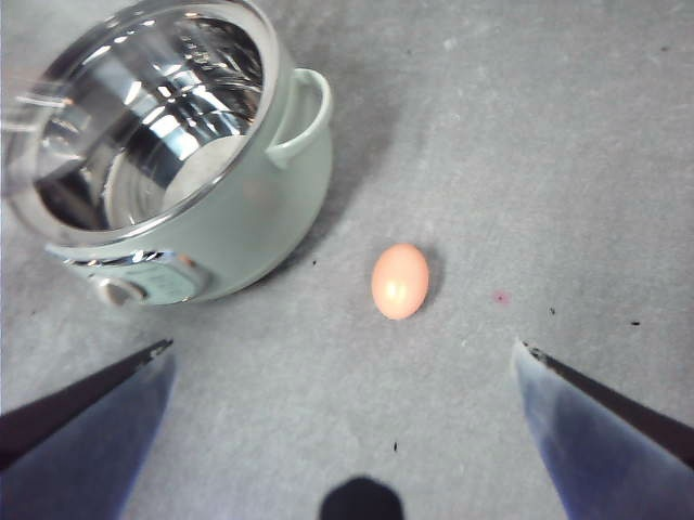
(1) From the camera's viewpoint, should the egg seen at (401, 270) be moved right or left to close the sideways gap to the round knob?
Solution: Left.
(2) After swapping the positions of the egg seen at (401, 270) and the round knob in an editor, which side of the egg seen at (401, 270) is the round knob on, right or left?
Solution: Right.
